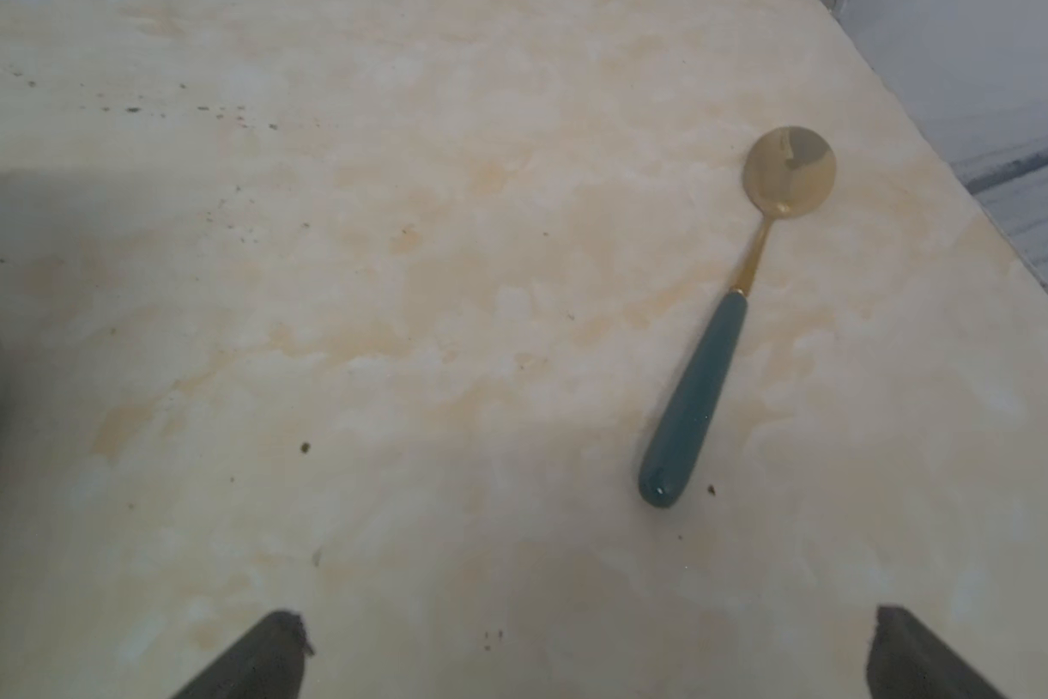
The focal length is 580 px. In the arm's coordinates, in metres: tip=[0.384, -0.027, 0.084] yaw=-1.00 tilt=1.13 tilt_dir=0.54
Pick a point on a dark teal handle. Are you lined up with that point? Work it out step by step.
Dark teal handle: pixel (678, 440)
Going straight down, the gripper lands at: (578, 680)
Offset right in the picture ≈ 0.031 m
Offset up in the picture ≈ 0.059 m
Picture right, in the arm's axes = (cos(yaw), sin(yaw)) = (cos(-1.00), sin(-1.00)) = (0.540, -0.841)
Picture up, in the arm's axes = (-sin(yaw), cos(yaw)) = (0.841, 0.540)
Move = offset right × picture right + offset up × picture up = 0.031 × (0.540, -0.841) + 0.059 × (0.841, 0.540) = (0.066, 0.006) m
Goal = tip + move = (0.384, -0.027) + (0.066, 0.006) = (0.450, -0.021) m
Distance to move = √(0.066² + 0.006²) = 0.066 m
Lined up (within 0.02 m)? 0.066 ≥ 0.02, so no
